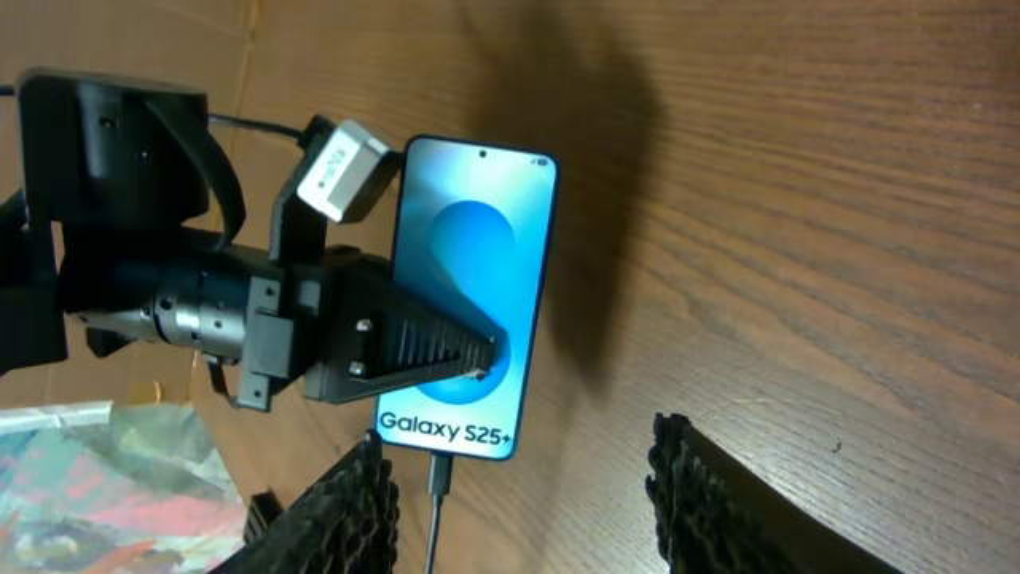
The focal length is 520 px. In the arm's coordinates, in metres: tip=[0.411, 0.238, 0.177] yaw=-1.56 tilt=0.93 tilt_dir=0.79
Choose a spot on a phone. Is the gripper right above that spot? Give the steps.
Phone: at (475, 185)
Going straight down, the gripper lands at: (794, 418)
Offset right in the image: about -0.100 m
Offset up in the image: about 0.104 m
Image right, in the arm's axes = (cos(yaw), sin(yaw)) = (cos(-1.56), sin(-1.56)) = (0.011, -1.000)
Image up, in the arm's axes = (-sin(yaw), cos(yaw)) = (1.000, 0.011)
Move = offset right * image right + offset up * image up = -0.100 * (0.011, -1.000) + 0.104 * (1.000, 0.011) = (0.103, 0.101) m
Goal = tip + move = (0.411, 0.238) + (0.103, 0.101) = (0.514, 0.339) m
Distance to move = sqrt(0.103^2 + 0.101^2) = 0.144 m
Lined up (within 0.02 m)? 0.144 >= 0.02, so no
